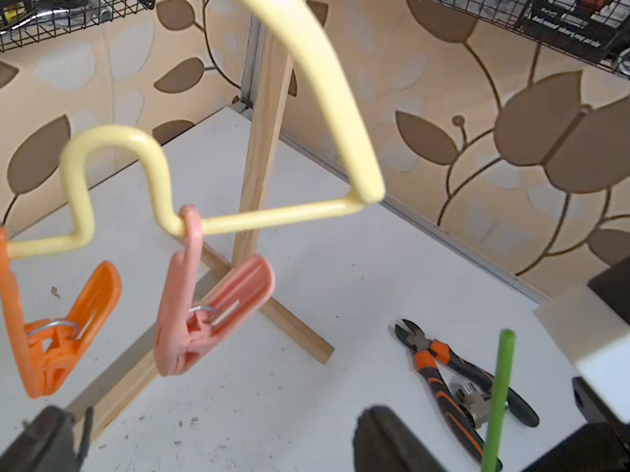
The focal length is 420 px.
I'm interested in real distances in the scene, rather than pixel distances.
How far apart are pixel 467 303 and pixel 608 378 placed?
0.466m

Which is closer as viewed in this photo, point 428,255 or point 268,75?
point 268,75

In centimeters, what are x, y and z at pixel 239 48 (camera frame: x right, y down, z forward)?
(-13.7, -31.8, 72.6)

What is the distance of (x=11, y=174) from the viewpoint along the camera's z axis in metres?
0.461

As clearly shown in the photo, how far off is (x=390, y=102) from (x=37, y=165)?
0.542 meters

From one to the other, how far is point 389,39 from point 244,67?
10.54 inches

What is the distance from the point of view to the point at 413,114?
2.293 feet

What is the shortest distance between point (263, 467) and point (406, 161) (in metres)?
0.497

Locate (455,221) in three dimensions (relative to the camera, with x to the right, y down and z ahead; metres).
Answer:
(0.219, -0.027, 0.763)

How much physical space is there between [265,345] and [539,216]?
43.6 cm

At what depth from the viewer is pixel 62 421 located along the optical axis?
83 mm

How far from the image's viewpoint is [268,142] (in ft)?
1.194

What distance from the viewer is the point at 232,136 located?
2.366 feet

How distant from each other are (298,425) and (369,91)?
489 mm

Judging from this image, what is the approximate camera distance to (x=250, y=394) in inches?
18.56

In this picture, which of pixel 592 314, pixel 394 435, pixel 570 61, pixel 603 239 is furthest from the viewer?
pixel 603 239

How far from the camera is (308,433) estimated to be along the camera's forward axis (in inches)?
18.41

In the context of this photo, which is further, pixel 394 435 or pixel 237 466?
pixel 237 466

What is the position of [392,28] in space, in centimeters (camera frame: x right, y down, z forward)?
(11.0, -29.1, 64.2)

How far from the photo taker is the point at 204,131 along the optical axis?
0.710 m

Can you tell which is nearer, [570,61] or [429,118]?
[570,61]

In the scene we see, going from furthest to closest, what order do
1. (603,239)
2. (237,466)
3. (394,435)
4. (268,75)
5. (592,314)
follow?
(603,239), (237,466), (268,75), (592,314), (394,435)

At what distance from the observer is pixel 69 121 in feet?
1.625
